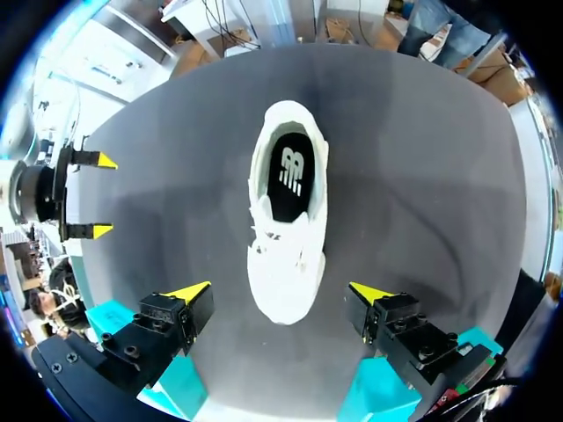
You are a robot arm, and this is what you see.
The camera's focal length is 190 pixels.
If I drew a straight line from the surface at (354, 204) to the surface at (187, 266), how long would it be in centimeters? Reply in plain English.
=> About 31.8 cm.
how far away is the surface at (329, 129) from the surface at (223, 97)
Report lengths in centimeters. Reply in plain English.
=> Close to 20.9 cm.
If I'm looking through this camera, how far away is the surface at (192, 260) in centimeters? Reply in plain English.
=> The surface at (192, 260) sits about 31.8 cm away.
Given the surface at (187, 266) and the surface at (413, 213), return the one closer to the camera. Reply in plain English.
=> The surface at (413, 213) is closer to the camera.
